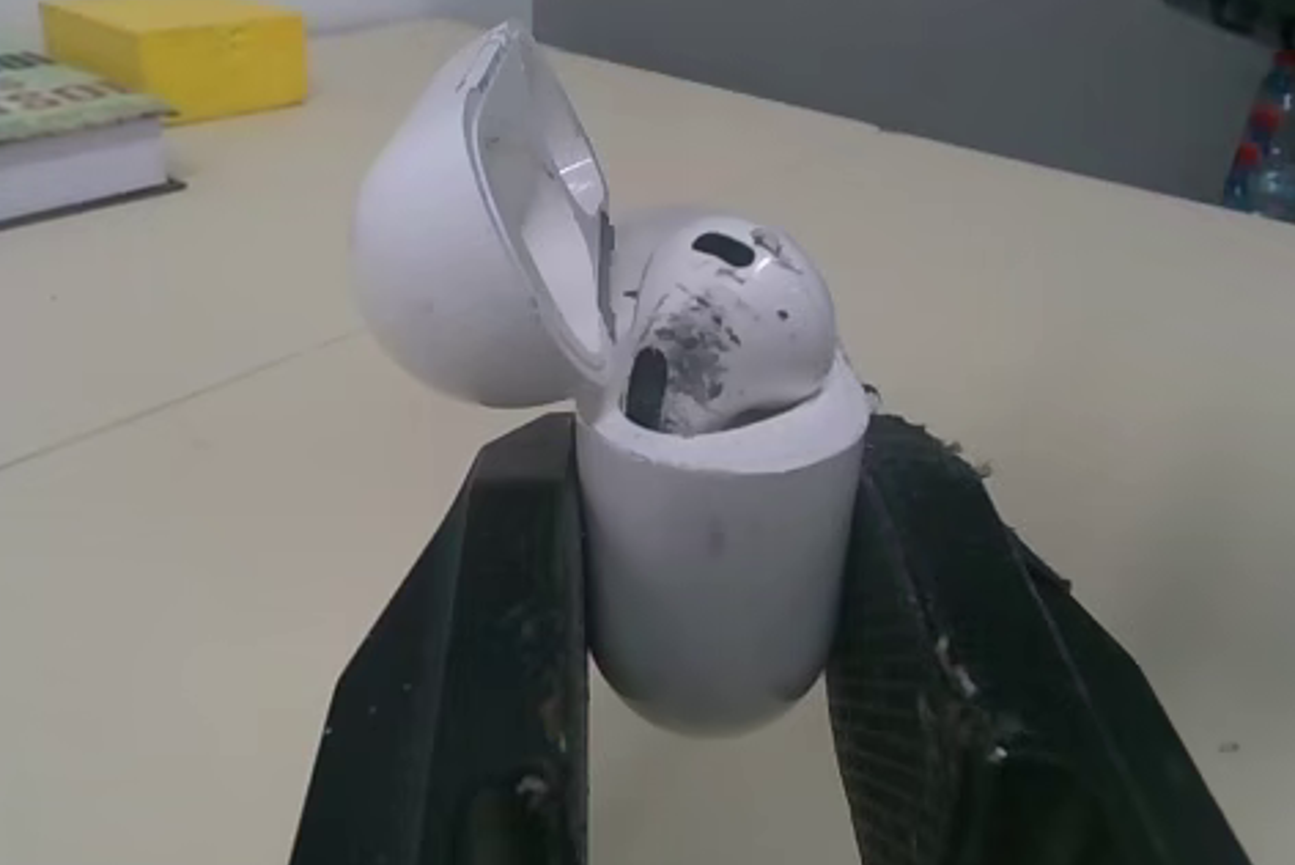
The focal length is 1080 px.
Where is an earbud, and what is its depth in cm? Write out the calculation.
Pixel: (733, 314)
Edges: (722, 429), (748, 222)
Size in pixels = √((748 − 722)² + (429 − 222)²) = 209 px
Physical size ≈ 1.5 cm
Depth = focal length × physical size / size in pixels = 1080 × 1.5 / 209 = 7.8 cm
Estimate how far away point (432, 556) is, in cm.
7.0
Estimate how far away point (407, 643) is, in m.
0.065
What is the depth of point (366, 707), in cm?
6.3
